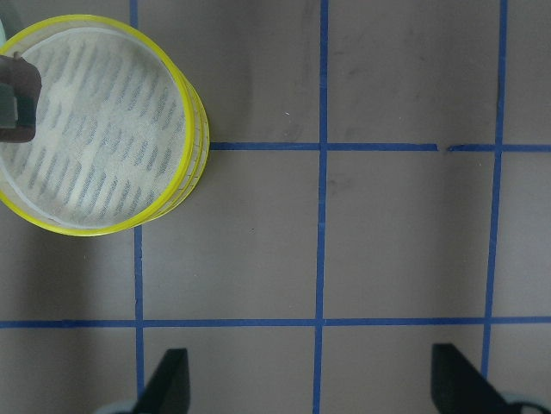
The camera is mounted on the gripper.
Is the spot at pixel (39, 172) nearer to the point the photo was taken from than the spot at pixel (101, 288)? Yep
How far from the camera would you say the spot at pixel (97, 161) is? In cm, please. The spot at pixel (97, 161) appears at a camera distance of 43.0 centimeters.
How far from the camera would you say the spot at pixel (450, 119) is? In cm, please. The z-distance from the camera to the spot at pixel (450, 119) is 52.4 centimeters.
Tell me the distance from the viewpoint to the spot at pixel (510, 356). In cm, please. From the viewpoint of this photo, the spot at pixel (510, 356) is 55.8 centimeters away.
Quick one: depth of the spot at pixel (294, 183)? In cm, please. From the look of it, the spot at pixel (294, 183) is 52.6 centimeters from the camera.
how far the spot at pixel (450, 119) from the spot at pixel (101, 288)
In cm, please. The segment joining the spot at pixel (450, 119) and the spot at pixel (101, 288) has a length of 51.5 centimeters.
